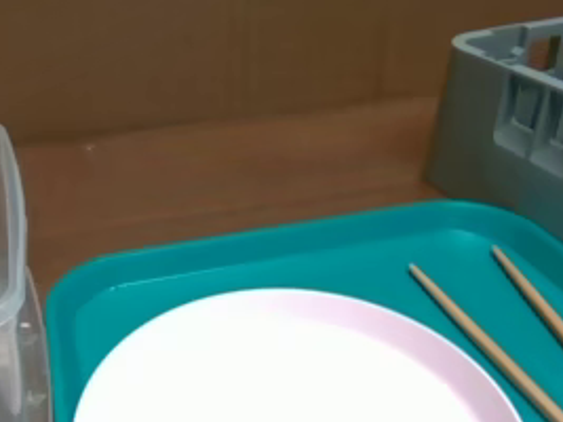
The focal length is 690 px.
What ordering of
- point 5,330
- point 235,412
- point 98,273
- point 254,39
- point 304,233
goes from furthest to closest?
point 254,39, point 304,233, point 98,273, point 235,412, point 5,330

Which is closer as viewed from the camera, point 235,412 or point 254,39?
point 235,412

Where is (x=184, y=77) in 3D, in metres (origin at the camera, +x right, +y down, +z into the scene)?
(-0.087, -0.119, 0.606)

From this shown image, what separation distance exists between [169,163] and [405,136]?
8.00 inches

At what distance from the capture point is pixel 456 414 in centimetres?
31.9

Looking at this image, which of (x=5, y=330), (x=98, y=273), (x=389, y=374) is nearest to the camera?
(x=5, y=330)

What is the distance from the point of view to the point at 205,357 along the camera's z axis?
341 millimetres

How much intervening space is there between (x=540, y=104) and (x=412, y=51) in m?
0.24

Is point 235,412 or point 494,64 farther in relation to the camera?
point 494,64

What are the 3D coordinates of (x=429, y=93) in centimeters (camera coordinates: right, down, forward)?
(13.6, -11.2, 69.8)

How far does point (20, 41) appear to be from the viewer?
0.54m

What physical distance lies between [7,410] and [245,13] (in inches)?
17.06

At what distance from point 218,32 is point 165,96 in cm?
7.1

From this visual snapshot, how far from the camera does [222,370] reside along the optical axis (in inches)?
13.25

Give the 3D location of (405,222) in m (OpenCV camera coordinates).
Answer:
(0.077, 0.008, 0.467)

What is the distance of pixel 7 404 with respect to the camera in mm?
247

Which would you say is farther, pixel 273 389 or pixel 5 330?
pixel 273 389

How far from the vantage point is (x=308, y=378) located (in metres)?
0.34

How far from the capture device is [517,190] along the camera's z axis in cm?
46.7

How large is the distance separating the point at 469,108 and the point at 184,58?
0.24 metres

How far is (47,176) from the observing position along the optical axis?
21.04 inches

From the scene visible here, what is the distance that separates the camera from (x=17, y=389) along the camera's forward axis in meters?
0.24

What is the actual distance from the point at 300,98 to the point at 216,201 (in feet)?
0.62
